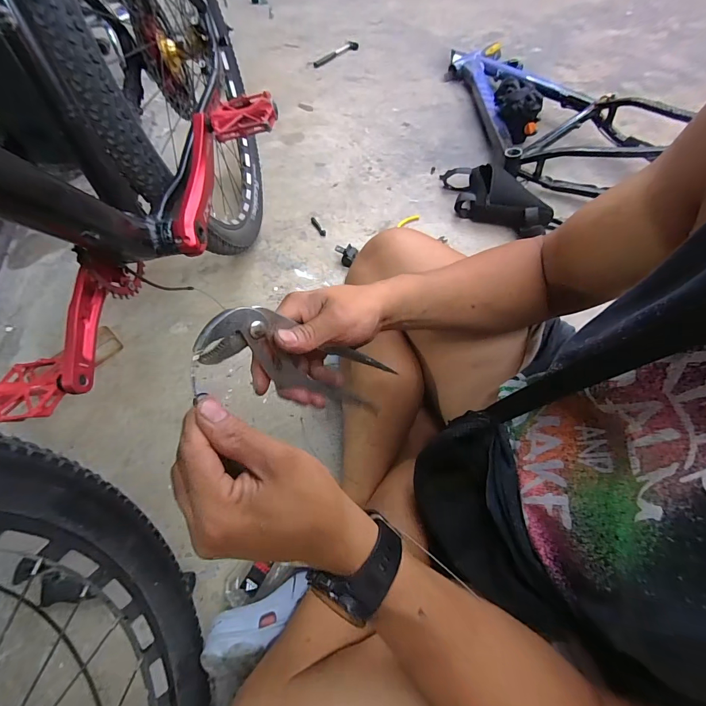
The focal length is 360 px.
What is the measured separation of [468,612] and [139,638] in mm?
324

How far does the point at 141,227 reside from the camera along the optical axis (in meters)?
0.447

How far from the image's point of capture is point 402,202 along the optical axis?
99.0 centimetres

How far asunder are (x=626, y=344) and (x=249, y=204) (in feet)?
2.866

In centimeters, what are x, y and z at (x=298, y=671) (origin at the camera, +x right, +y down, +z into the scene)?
(-4.6, 26.5, 30.1)

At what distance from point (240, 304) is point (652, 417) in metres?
0.750

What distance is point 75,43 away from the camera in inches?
15.18

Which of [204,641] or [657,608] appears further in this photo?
[204,641]

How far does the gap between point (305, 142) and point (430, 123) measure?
425 millimetres

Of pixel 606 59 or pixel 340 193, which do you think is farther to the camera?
pixel 606 59

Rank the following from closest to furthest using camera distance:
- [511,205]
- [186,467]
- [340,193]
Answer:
[186,467]
[511,205]
[340,193]

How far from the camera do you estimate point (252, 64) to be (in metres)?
1.472

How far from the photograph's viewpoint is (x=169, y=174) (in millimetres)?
506

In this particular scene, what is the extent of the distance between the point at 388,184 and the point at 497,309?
29.84 inches

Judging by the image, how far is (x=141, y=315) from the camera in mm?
802

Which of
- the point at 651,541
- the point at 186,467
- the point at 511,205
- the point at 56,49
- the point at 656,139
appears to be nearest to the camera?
the point at 186,467

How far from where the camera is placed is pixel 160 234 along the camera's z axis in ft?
1.511

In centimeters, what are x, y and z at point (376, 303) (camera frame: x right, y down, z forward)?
(2.2, -4.6, 33.8)

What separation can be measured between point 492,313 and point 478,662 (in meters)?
0.318

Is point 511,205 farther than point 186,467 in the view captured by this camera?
Yes

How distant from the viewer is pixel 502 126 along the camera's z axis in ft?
3.617

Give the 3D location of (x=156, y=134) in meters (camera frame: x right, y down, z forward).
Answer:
(-0.661, -0.736, 1.219)

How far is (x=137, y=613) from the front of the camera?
35.7 cm
